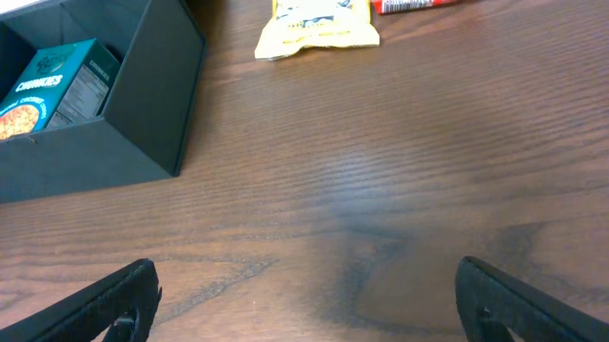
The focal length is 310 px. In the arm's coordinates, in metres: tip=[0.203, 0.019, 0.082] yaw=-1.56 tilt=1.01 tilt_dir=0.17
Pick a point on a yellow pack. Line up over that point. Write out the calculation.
Yellow pack: pixel (311, 23)
Spot straight below the gripper: (344, 319)
Offset right in the image ≈ -0.008 m
Offset up in the image ≈ 0.237 m
Image right, in the arm's axes = (cos(yaw), sin(yaw)) = (cos(-1.56), sin(-1.56)) = (0.011, -1.000)
Image up, in the arm's axes = (-sin(yaw), cos(yaw)) = (1.000, 0.011)
Move = offset right * image right + offset up * image up = -0.008 * (0.011, -1.000) + 0.237 * (1.000, 0.011) = (0.237, 0.011) m
Target = tip + move = (0.203, 0.019) + (0.237, 0.011) = (0.440, 0.030) m
Length of the move = sqrt(0.237^2 + 0.011^2) = 0.237 m
Already lined up (within 0.02 m)? 0.237 >= 0.02, so no
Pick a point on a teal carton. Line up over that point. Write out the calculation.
Teal carton: pixel (55, 98)
Spot straight below the gripper: (344, 319)
Offset right in the image ≈ -0.247 m
Offset up in the image ≈ 0.185 m
Image right, in the arm's axes = (cos(yaw), sin(yaw)) = (cos(-1.56), sin(-1.56)) = (0.011, -1.000)
Image up, in the arm's axes = (-sin(yaw), cos(yaw)) = (1.000, 0.011)
Move = offset right * image right + offset up * image up = -0.247 * (0.011, -1.000) + 0.185 * (1.000, 0.011) = (0.182, 0.249) m
Target = tip + move = (0.203, 0.019) + (0.182, 0.249) = (0.385, 0.268) m
Length of the move = sqrt(0.182^2 + 0.249^2) = 0.308 m
Already lined up (within 0.02 m)? 0.308 >= 0.02, so no
